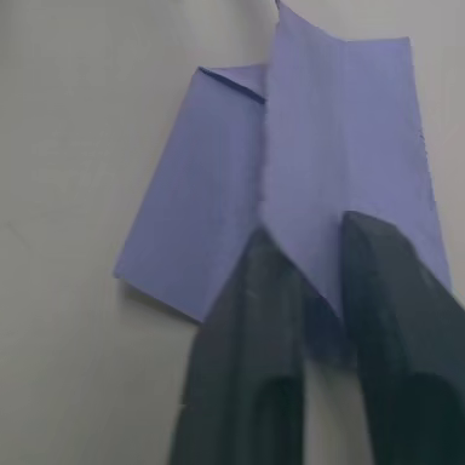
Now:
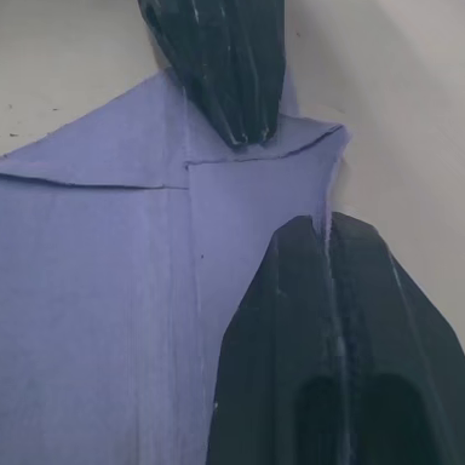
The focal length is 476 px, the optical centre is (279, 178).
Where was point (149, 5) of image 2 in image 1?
moved
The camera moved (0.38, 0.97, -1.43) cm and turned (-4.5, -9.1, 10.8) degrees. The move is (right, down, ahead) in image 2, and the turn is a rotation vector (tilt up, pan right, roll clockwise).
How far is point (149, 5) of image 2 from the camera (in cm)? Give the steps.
In image 1: it moved, so can't triangulate
Depth by eye ≈ 10.9 cm
